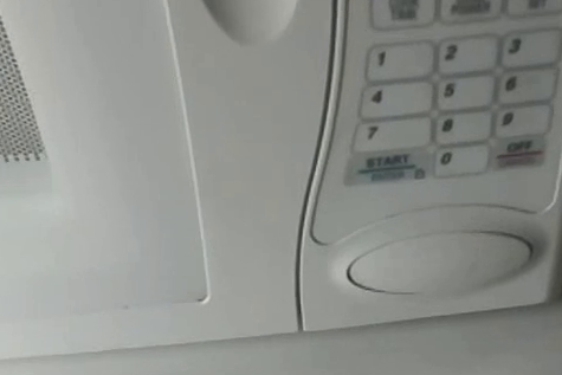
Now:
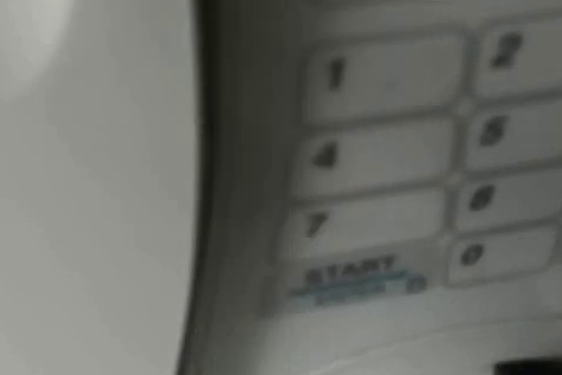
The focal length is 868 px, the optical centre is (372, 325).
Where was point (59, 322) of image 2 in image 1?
[258, 170]
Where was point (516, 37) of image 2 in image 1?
[454, 46]
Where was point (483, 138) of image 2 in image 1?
[445, 93]
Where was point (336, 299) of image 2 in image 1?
[381, 178]
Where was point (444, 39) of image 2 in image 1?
[424, 46]
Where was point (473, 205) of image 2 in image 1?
[444, 129]
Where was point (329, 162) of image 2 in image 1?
[378, 100]
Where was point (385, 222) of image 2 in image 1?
[403, 135]
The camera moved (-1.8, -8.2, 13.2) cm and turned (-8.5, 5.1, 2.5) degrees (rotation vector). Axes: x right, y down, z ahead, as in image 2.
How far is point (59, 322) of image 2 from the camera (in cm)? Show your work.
Same point in image 1: (258, 170)
Lens distortion: small
Corrected for the turn = (258, 170) rotated by (8.5, -5.1, -2.5) degrees = (162, 36)
Shift in y = 36 − 322 = -286 px
Pixels from centre = 36 − 325 = -289 px
Depth = (focal length × move down − pixels from centre × move ahead) / shift = (868 × (-8.2) − (-289) × 13.2) / (-286) = (-7117.6 − (-3814.8)) / (-286) = -3302.8 / (-286) = 11.5 cm
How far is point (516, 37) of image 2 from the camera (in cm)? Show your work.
Same point in image 1: (454, 46)
Lens distortion: small
Corrected for the turn = (454, 46) rotated by (8.5, -5.1, -2.5) degrees = (363, -105)
Shift in x = 363 − 516 = -153 px
Pixels from centre = 363 − 372 = -9 px
Depth = (focal length × move right − pixels from centre × move ahead) / shift = (868 × (-1.8) − (-9) × 13.2) / (-153) = (-1562.4 − (-118.8)) / (-153) = -1443.6 / (-153) = 9.4 cm
